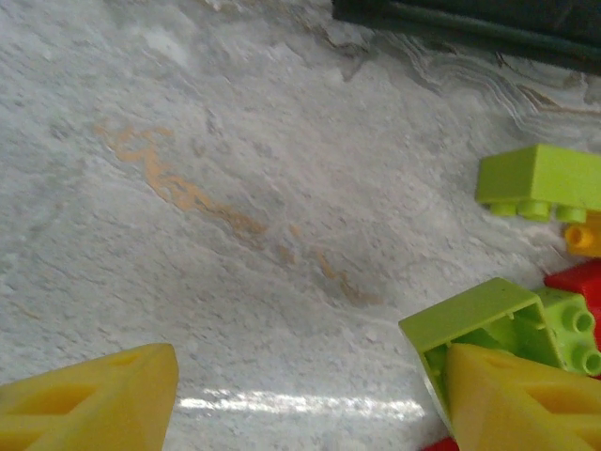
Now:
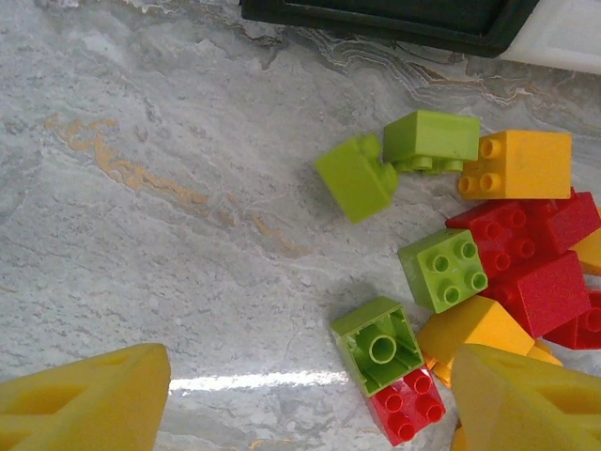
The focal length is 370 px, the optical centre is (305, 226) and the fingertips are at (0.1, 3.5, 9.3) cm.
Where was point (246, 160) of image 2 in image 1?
[315, 186]
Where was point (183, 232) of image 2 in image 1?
[234, 266]
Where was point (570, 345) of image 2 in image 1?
out of view
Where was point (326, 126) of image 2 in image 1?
[412, 153]
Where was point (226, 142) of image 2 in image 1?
[294, 164]
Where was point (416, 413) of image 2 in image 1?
out of view
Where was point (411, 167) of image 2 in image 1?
[517, 212]
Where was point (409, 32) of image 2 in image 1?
[533, 46]
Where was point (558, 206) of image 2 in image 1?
out of view
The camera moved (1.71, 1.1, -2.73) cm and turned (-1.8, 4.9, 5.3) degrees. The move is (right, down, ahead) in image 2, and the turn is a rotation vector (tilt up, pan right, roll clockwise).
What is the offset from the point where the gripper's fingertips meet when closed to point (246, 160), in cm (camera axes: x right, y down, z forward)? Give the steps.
Same point in image 1: (315, 186)
Lens distortion: small
Without the rotation = (315, 186) rotated by (1.8, -4.9, -5.3) degrees = (279, 175)
Shift in x = 279 - 246 = 33 px
Pixels from centre = 279 - 305 = -26 px
Depth = (focal length * move right - pixels from centre * move ahead) / shift = (370 * 1.71 - (-26) * (-2.73)) / 33 = (632.7 - 70.98) / 33 = 561.72 / 33 = 17.0 cm
Right of the camera = (x - centre x) * depth / focal length = (246 - 305) * 17.0 / 370 = -2.7 cm
Down from the camera = (y - centre y) * depth / focal length = (160 - 226) * 17.0 / 370 = -3.0 cm
Offset = (right, down, depth) - fingertips = (-2.7, -3.0, 17.0) - (0.1, 3.5, 9.3) = (-2.8, -6.5, 7.7) cm
Is that point where the fingertips would close? no
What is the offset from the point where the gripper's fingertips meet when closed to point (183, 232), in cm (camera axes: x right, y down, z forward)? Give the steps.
Same point in image 1: (234, 266)
Lens distortion: small
Without the rotation = (234, 266) rotated by (1.8, -4.9, -5.3) degrees = (204, 263)
Shift in y = 263 - 232 = 31 px
Pixels from centre = 263 - 226 = 37 px
Depth = (focal length * move down - pixels from centre * move ahead) / shift = (370 * 1.1 - 37 * (-2.73)) / 31 = (407 - (-101.01)) / 31 = 508.01 / 31 = 16.4 cm
Right of the camera = (x - centre x) * depth / focal length = (183 - 305) * 16.4 / 370 = -5.4 cm
Down from the camera = (y - centre y) * depth / focal length = (232 - 226) * 16.4 / 370 = 0.3 cm
Offset = (right, down, depth) - fingertips = (-5.4, 0.3, 16.4) - (0.1, 3.5, 9.3) = (-5.5, -3.2, 7.1) cm
Is that point where the fingertips would close? no
